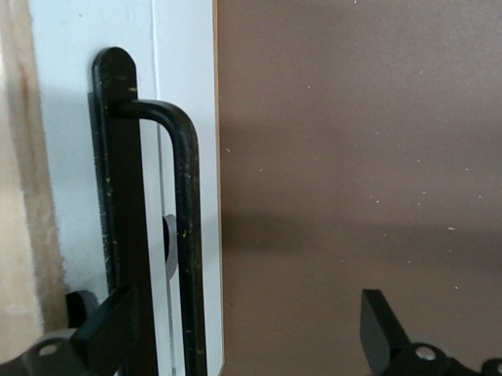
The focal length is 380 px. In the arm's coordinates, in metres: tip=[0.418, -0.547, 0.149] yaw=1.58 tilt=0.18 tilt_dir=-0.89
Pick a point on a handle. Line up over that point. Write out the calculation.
Handle: at (167, 114)
Going straight down, the gripper lands at: (288, 204)
Error right in the picture ≈ -0.030 m
Error up in the picture ≈ 0.085 m
Picture right, in the arm's axes = (cos(yaw), sin(yaw)) = (cos(1.58), sin(1.58)) = (-0.009, 1.000)
Picture up, in the arm's axes = (-sin(yaw), cos(yaw)) = (-1.000, -0.009)
Move = error right × picture right + error up × picture up = -0.030 × (-0.009, 1.000) + 0.085 × (-1.000, -0.009) = (-0.085, -0.031) m
Goal = tip + move = (0.418, -0.547) + (-0.085, -0.031) = (0.333, -0.578) m
Length of the move = √((-0.085)² + (-0.031)²) = 0.090 m
Lined up before moving (within 0.02 m)? 0.090 ≥ 0.02, so no
